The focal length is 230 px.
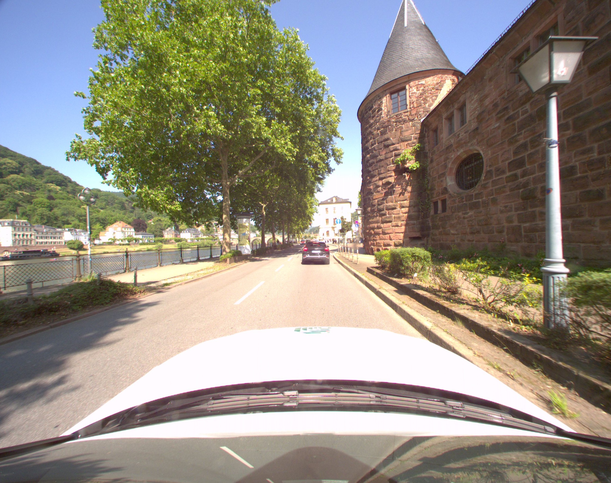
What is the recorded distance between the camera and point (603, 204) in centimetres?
606

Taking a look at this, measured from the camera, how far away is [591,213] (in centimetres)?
634

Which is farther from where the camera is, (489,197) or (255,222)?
(255,222)

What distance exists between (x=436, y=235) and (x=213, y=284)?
1291 centimetres

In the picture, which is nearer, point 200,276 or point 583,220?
point 583,220

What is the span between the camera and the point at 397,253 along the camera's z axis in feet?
21.4

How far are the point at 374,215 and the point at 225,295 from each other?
13.0m

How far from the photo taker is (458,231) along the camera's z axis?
39.5 ft

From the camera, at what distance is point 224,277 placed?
10663 mm

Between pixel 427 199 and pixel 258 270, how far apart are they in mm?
11462

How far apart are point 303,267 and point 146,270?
8.89 m

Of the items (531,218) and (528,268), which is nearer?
(528,268)

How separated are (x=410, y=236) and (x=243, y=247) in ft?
48.3

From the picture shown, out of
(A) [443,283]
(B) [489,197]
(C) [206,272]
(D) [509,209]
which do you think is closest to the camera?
(A) [443,283]

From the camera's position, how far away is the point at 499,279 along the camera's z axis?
3306 millimetres

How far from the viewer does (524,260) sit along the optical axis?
7.39 metres

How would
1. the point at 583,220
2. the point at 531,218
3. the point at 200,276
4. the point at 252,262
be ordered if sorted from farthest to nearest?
the point at 252,262 > the point at 200,276 > the point at 531,218 > the point at 583,220

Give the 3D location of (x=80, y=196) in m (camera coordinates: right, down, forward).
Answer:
(-9.48, -1.80, 9.44)

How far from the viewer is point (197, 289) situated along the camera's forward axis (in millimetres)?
7993

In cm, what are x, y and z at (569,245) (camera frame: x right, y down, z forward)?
(786, 15, 693)

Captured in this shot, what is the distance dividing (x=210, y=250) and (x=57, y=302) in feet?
56.7

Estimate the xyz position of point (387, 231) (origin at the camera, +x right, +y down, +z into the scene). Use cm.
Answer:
(545, -60, 1604)

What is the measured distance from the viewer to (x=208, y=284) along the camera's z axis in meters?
8.99
